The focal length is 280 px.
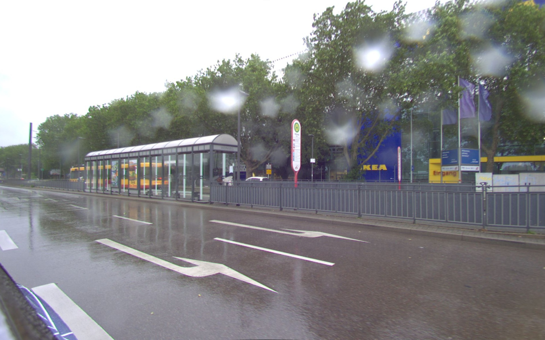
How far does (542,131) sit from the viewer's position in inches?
1030

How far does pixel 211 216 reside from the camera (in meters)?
12.1

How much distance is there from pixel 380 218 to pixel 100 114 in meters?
63.6

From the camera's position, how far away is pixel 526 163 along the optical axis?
4307 cm

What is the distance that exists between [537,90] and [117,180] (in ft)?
115

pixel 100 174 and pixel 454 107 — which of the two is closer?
pixel 100 174

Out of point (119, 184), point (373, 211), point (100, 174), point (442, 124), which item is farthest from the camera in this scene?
point (442, 124)

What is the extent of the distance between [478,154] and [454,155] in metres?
2.59

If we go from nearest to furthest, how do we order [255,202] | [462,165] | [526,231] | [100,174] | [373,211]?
[526,231], [373,211], [255,202], [100,174], [462,165]

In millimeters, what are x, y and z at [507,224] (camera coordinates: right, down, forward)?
(5027, 1131, 5961)

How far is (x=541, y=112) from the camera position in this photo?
85.3 feet

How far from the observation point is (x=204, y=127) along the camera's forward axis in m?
48.7

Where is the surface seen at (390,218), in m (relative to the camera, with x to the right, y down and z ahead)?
(3.32, 1.32, 7.68)

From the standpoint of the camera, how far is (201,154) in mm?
12960

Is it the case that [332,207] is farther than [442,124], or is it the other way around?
[442,124]

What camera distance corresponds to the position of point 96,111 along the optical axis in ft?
190

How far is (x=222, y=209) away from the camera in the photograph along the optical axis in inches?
428

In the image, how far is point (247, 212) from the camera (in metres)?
10.0

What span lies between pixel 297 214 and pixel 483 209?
4794mm

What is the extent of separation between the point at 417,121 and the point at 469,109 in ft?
26.0

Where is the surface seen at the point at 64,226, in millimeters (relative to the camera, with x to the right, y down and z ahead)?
(-5947, 1634, 8257)

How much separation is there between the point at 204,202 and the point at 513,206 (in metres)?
11.4

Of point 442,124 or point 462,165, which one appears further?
point 442,124
